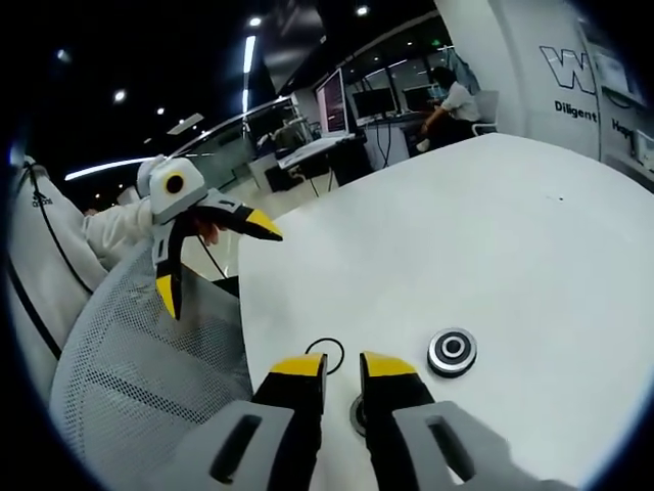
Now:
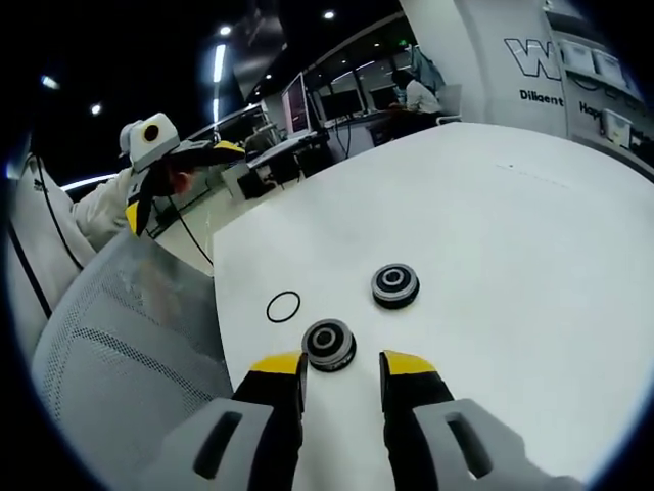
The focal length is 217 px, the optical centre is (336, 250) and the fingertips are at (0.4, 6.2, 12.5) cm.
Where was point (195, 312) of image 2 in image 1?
[218, 335]
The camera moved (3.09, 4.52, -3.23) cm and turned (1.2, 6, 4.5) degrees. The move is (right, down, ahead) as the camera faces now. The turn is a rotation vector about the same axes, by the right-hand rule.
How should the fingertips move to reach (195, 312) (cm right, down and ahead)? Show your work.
Match in image 1: (218, 335)
Lens distortion: too large to triangulate
Depth ≈ 25.7 cm
Right of the camera ≈ -20.3 cm
Down from the camera ≈ 8.9 cm
Offset = (right, down, depth) - fingertips = (-20.3, 8.9, 25.7) - (0.4, 6.2, 12.5) = (-20.7, 2.7, 13.2) cm
Between the fingers? no
